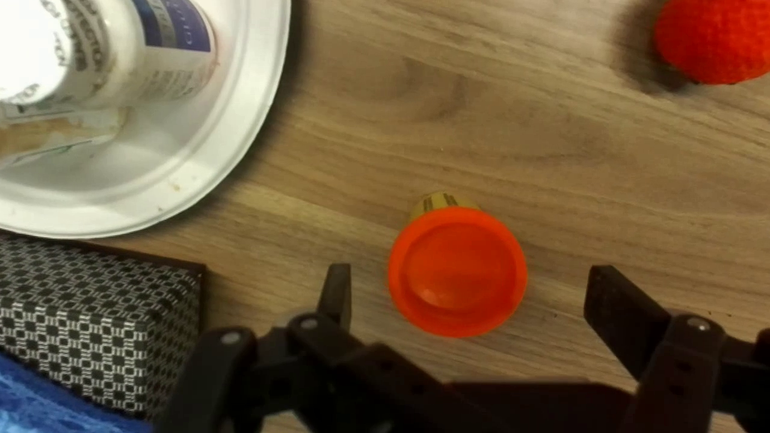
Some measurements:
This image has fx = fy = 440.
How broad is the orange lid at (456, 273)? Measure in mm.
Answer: Around 52 mm, I'd say.
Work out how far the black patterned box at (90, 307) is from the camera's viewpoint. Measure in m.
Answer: Maybe 0.173 m.
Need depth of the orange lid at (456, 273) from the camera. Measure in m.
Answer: Close to 0.164 m.
